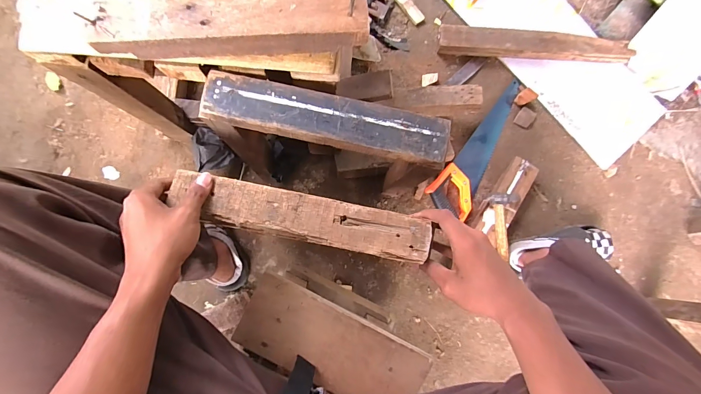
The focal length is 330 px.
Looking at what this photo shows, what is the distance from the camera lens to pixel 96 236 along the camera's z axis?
1.100 ft

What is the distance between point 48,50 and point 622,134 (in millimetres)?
1183

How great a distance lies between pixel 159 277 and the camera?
30.0 centimetres

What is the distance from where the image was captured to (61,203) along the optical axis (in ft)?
1.046

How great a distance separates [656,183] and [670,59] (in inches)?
12.45

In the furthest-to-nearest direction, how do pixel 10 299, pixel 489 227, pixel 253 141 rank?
pixel 489 227 → pixel 253 141 → pixel 10 299

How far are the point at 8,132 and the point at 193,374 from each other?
0.839 m

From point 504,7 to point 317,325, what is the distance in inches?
36.01

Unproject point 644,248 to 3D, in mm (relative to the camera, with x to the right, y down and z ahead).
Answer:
(771, 135, 853)

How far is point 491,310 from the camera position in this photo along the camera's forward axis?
35.0 cm

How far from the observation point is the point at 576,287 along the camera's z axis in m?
0.553

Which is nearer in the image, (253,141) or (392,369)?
(392,369)

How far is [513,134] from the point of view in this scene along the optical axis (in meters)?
0.853

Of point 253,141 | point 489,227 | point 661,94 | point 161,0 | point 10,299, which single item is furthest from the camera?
point 661,94

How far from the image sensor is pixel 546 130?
34.37 inches

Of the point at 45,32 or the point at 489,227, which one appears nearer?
the point at 45,32

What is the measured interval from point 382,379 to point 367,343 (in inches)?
2.28

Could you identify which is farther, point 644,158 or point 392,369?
point 644,158

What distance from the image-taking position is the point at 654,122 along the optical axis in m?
0.864

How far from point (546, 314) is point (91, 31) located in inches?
22.70

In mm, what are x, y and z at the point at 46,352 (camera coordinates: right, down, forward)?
(-266, 136, 285)

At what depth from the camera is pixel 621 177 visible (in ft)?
2.825

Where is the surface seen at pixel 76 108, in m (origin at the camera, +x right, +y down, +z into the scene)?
(-0.669, -0.215, 0.795)
